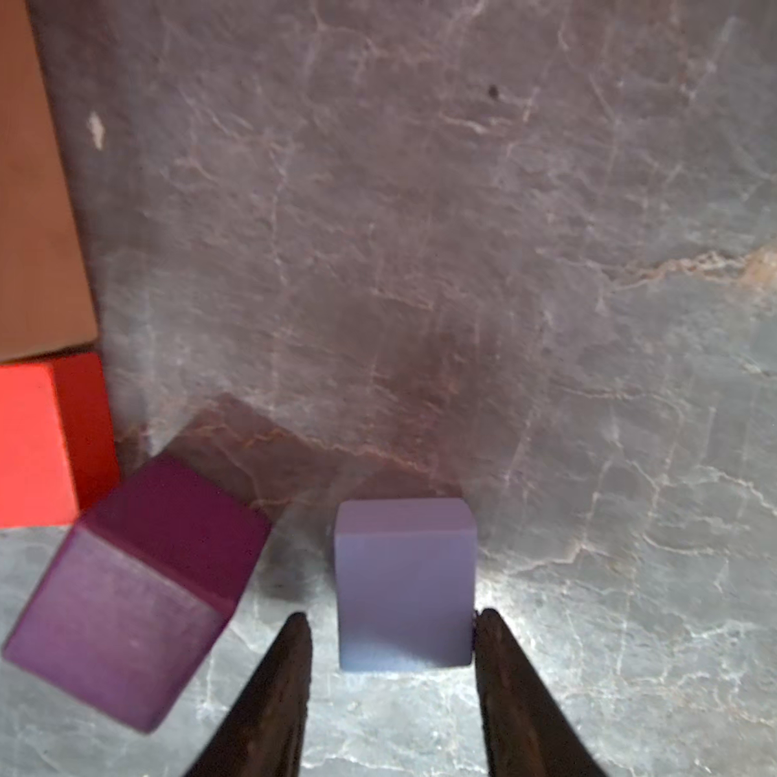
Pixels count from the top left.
Edge to edge, how wide is the purple block @ [404, 543]? Tell me briefly. 2.8 centimeters
